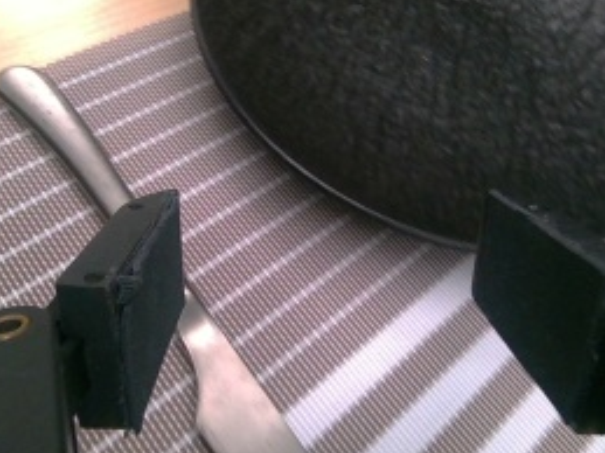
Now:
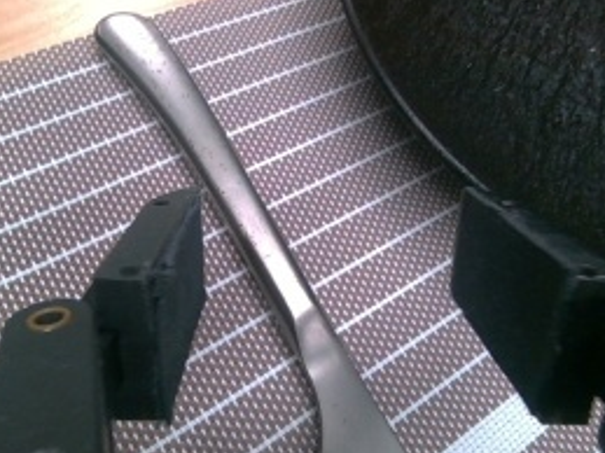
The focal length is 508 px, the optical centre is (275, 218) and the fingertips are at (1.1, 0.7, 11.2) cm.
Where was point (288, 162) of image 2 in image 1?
[163, 178]
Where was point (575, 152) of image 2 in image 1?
[407, 143]
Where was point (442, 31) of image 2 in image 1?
[292, 55]
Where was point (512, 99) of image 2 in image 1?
[354, 105]
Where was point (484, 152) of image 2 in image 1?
[324, 152]
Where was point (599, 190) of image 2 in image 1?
[425, 172]
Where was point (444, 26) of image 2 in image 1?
[294, 51]
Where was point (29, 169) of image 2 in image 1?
out of view
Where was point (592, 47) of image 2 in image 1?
[425, 56]
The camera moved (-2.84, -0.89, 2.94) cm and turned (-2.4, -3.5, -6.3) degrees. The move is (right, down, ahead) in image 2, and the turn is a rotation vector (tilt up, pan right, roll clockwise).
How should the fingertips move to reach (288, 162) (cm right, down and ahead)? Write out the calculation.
In image 1: (163, 178)
Lens distortion: small
Corrected for the turn = (163, 178) rotated by (2.4, 3.5, 6.3) degrees = (201, 147)
Disparity in x = 201 - 288 = -87 px
Pixels from centre = 201 - 275 = -74 px
Depth = (focal length * move right - pixels from centre * move ahead) / disparity = (508 * (-2.84) - (-74) * 2.94) / (-87) = (-1442.72 - (-217.56)) / (-87) = -1225.16 / (-87) = 14.1 cm
Right of the camera = (x - centre x) * depth / focal length = (288 - 275) * 14.1 / 508 = 0.4 cm
Down from the camera = (y - centre y) * depth / focal length = (162 - 218) * 14.1 / 508 = -1.6 cm
Offset = (right, down, depth) - fingertips = (0.4, -1.6, 14.1) - (1.1, 0.7, 11.2) = (-0.7, -2.3, 2.9) cm
Between the fingers? no
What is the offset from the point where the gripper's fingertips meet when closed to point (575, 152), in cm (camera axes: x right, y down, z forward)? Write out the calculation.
In image 1: (407, 143)
Lens distortion: small
Corrected for the turn = (407, 143) rotated by (2.4, 3.5, 6.3) degrees = (451, 137)
Disparity in x = 451 - 575 = -124 px
Pixels from centre = 451 - 275 = 176 px
Depth = (focal length * move right - pixels from centre * move ahead) / disparity = (508 * (-2.84) - 176 * 2.94) / (-124) = (-1442.72 - 517.44) / (-124) = -1960.16 / (-124) = 15.8 cm
Right of the camera = (x - centre x) * depth / focal length = (575 - 275) * 15.8 / 508 = 9.3 cm
Down from the camera = (y - centre y) * depth / focal length = (152 - 218) * 15.8 / 508 = -2.1 cm
Offset = (right, down, depth) - fingertips = (9.3, -2.1, 15.8) - (1.1, 0.7, 11.2) = (8.2, -2.8, 4.6) cm
Between the fingers? no
